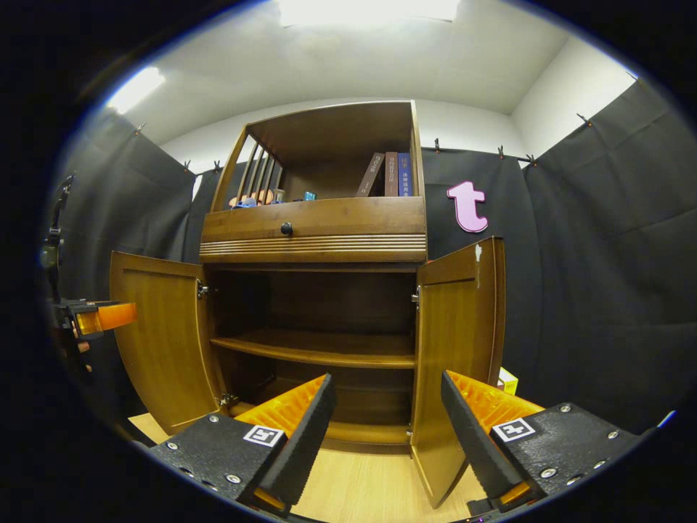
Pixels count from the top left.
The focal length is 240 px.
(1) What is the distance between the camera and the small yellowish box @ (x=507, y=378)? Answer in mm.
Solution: 425 mm
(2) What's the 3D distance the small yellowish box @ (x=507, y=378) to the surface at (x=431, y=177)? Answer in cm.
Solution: 104.2 cm
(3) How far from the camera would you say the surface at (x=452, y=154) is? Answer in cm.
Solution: 106.1 cm
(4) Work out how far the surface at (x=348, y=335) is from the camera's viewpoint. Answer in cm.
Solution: 72.9 cm
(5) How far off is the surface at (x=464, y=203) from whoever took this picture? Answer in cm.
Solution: 97.2 cm
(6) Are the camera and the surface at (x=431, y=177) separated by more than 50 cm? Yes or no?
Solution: yes
